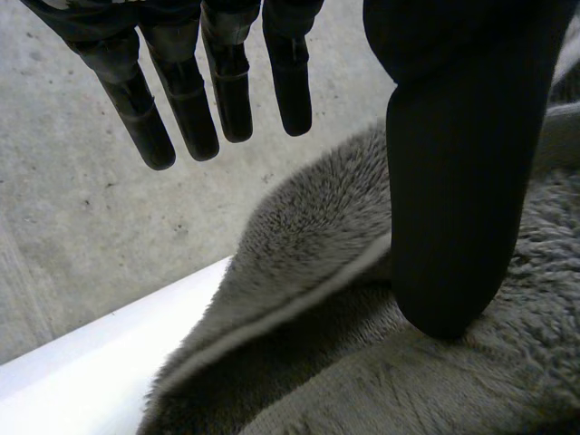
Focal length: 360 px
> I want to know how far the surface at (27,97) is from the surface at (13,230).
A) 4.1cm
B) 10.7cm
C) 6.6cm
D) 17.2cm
D
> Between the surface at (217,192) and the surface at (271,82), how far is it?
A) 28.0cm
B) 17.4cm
A
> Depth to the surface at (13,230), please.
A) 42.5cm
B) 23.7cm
A
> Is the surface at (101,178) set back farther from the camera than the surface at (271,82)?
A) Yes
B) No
B
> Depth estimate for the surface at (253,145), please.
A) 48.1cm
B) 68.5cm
B
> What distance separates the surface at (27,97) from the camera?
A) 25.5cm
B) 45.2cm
B
